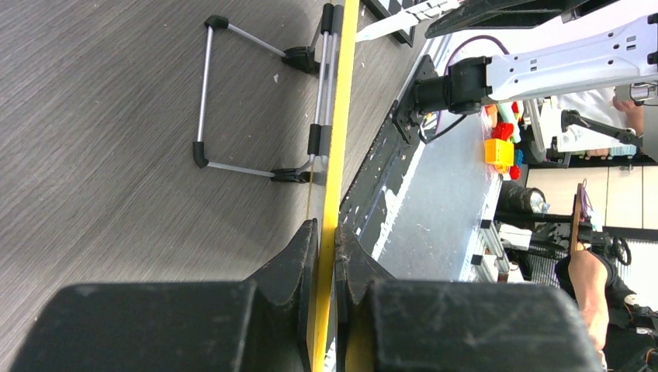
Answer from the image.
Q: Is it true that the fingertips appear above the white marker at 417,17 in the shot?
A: No.
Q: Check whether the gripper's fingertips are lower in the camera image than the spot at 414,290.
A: No.
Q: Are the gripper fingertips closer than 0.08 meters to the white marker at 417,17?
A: No.
